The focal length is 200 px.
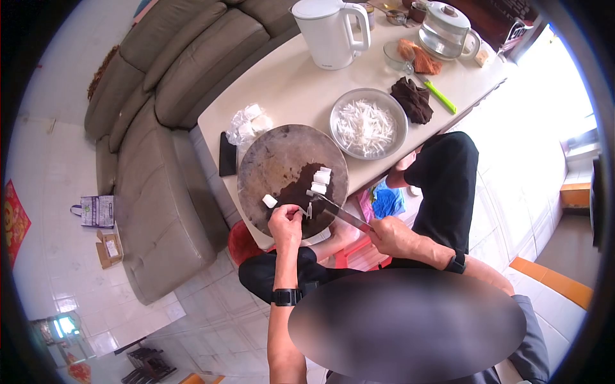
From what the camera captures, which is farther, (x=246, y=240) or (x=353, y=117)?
(x=246, y=240)

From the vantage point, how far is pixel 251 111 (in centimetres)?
51.5

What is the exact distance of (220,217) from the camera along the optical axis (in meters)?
1.13

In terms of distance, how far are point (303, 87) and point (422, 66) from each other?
388 mm

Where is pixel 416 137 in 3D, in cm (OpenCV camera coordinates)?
(29.8, -17.4, 45.0)

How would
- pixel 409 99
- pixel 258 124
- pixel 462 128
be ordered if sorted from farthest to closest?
1. pixel 462 128
2. pixel 258 124
3. pixel 409 99

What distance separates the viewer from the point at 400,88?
444 mm

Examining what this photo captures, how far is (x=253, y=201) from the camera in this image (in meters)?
0.54

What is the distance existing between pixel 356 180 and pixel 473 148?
1.062 feet

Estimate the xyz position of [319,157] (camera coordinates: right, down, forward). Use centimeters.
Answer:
(3.5, -11.3, 49.1)

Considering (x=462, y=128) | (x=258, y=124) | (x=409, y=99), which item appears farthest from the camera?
(x=462, y=128)

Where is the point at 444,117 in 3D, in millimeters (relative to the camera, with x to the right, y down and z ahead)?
(396, -244, 424)

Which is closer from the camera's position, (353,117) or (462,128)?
(353,117)

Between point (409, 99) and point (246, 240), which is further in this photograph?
point (246, 240)

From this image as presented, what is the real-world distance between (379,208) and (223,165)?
0.71 metres

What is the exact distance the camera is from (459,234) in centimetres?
31.9

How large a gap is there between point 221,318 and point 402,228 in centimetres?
151.1

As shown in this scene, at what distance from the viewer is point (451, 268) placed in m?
0.27

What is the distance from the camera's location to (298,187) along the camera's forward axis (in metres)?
0.51

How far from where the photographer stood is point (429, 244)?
305mm

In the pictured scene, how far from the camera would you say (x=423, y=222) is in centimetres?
39.5

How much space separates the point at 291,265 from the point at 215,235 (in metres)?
0.75

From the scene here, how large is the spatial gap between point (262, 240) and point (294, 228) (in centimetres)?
19.0
